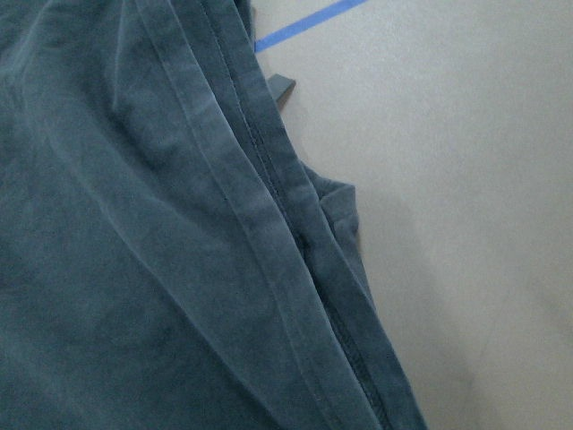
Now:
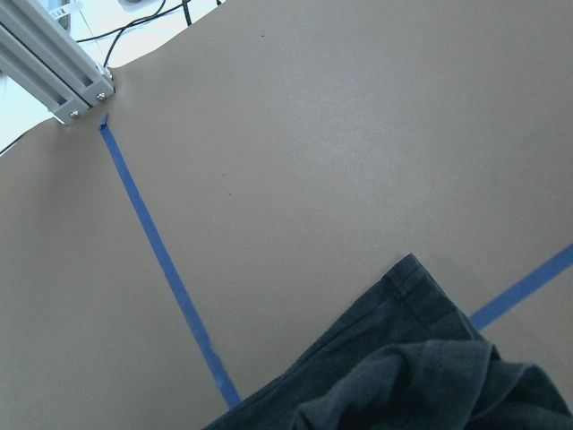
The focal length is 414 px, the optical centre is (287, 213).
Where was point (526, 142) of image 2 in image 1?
out of view
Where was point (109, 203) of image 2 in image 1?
out of view
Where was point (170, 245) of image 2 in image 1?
out of view
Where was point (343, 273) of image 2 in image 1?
out of view
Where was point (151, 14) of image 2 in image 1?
out of view
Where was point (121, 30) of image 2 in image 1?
out of view
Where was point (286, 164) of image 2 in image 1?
out of view
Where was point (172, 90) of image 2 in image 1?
out of view
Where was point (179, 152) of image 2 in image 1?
out of view
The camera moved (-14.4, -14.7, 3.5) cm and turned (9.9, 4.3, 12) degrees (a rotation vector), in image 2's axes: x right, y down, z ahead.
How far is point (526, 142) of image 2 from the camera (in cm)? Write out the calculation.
Match in image 1: out of view, so can't triangulate
Estimated depth ≈ 29.6 cm
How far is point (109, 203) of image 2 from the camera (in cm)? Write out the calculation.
Match in image 1: out of view, so can't triangulate
Estimated depth ≈ 38.2 cm
